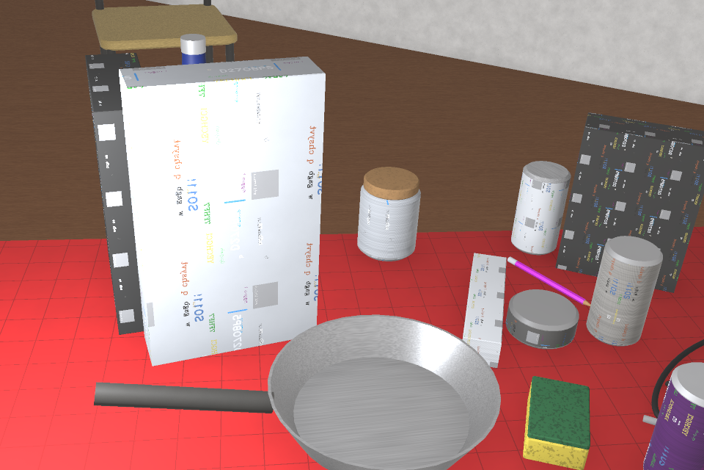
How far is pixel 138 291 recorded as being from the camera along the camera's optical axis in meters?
0.928

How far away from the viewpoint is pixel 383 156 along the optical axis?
117.39 inches

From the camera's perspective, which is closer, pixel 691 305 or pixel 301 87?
pixel 301 87

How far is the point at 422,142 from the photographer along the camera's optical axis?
3.114 meters

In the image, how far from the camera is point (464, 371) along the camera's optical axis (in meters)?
0.886

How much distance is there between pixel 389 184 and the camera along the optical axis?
1081mm

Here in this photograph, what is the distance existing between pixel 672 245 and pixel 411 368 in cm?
40.5

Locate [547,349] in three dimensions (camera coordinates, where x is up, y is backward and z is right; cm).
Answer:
(-13.8, -96.7, 23.5)

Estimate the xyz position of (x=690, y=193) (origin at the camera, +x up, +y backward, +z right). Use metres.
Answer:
(0.053, -1.020, 0.429)

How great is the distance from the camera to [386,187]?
1.073 meters

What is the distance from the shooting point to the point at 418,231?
250.7cm

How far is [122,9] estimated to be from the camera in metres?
2.839

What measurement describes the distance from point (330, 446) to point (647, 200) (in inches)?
21.04

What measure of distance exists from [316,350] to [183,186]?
240mm

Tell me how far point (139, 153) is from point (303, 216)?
0.192m

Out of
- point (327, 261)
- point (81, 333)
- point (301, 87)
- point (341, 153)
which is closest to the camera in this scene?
point (301, 87)

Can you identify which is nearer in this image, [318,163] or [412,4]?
[318,163]
